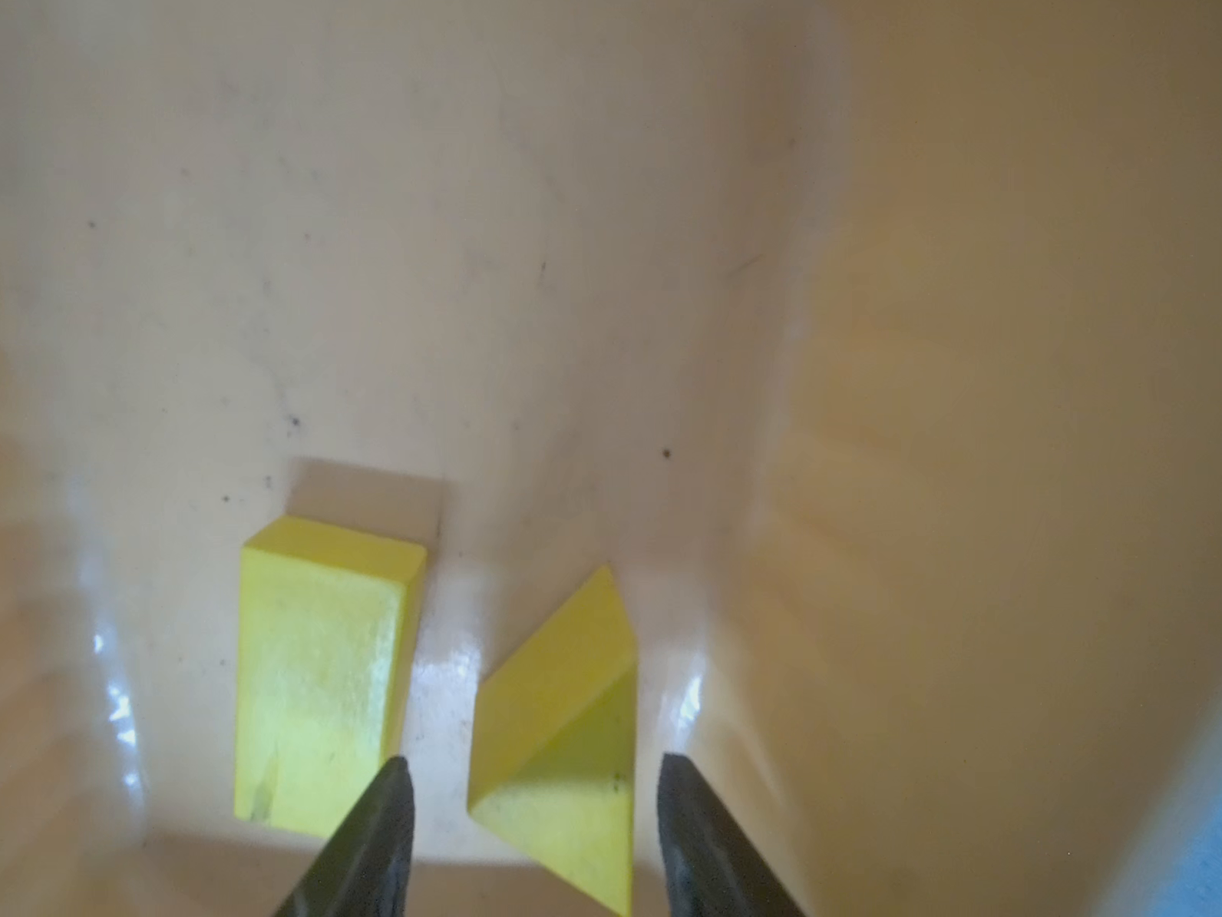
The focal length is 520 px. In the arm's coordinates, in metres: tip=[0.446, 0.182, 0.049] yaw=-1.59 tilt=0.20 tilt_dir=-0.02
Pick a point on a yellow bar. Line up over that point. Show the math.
Yellow bar: pixel (313, 673)
Where the gripper would land: (539, 777)
Error right in the image ≈ -0.042 m
Error up in the image ≈ 0.017 m
Image right, in the arm's axes = (cos(yaw), sin(yaw)) = (cos(-1.59), sin(-1.59)) = (-0.019, -1.000)
Image up, in the arm's axes = (-sin(yaw), cos(yaw)) = (1.000, -0.019)
Move = error right × image right + error up × image up = -0.042 × (-0.019, -1.000) + 0.017 × (1.000, -0.019) = (0.018, 0.042) m
New position = tip + move = (0.446, 0.182) + (0.018, 0.042) = (0.464, 0.224) m
Distance to move = √(0.018² + 0.042²) = 0.046 m
Already lined up (within 0.02 m)? 0.046 ≥ 0.02, so no
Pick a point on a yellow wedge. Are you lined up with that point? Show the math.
Yellow wedge: pixel (563, 715)
Where the gripper would land: (539, 777)
Error right in the image ≈ 0.004 m
Error up in the image ≈ 0.018 m
Image right, in the arm's axes = (cos(yaw), sin(yaw)) = (cos(-1.59), sin(-1.59)) = (-0.019, -1.000)
Image up, in the arm's axes = (-sin(yaw), cos(yaw)) = (1.000, -0.019)
Move = error right × image right + error up × image up = 0.004 × (-0.019, -1.000) + 0.018 × (1.000, -0.019) = (0.018, -0.004) m
New position = tip + move = (0.446, 0.182) + (0.018, -0.004) = (0.464, 0.178) m
Distance to move = √(0.018² + (-0.004)²) = 0.018 m
Lined up (within 0.02 m)? 0.018 < 0.02, so yes
